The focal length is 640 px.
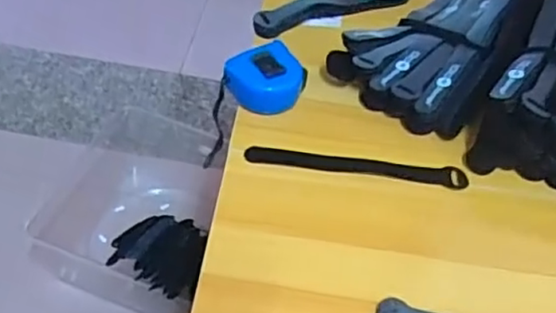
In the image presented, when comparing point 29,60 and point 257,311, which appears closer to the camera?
point 257,311

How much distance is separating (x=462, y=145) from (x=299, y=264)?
0.690ft

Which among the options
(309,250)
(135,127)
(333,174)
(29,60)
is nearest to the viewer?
(309,250)

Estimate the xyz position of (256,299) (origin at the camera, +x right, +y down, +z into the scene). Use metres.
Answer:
(-0.016, 0.107, 0.479)

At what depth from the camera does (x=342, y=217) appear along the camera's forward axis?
21.78 inches

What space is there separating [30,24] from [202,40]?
48.5cm

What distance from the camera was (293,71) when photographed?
23.99 inches

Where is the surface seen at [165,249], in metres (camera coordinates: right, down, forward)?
(-0.152, 0.126, 0.859)

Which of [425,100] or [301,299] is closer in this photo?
[301,299]

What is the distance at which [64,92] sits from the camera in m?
1.313

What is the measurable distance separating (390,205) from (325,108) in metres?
0.125

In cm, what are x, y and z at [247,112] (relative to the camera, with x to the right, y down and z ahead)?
(-2.9, -4.2, 60.5)

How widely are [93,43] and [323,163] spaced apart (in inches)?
44.38

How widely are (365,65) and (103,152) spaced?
71.3 centimetres

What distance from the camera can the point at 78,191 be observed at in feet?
3.678

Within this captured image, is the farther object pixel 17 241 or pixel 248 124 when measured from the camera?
pixel 17 241

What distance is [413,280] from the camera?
49.6 centimetres

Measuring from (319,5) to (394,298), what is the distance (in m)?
0.361

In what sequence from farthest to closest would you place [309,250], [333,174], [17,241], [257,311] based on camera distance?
1. [17,241]
2. [333,174]
3. [309,250]
4. [257,311]

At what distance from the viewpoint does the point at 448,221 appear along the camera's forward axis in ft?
1.848

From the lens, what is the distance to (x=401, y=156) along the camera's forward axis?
59.5 cm

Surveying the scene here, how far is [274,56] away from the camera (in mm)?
610

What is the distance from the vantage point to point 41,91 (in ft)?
4.284
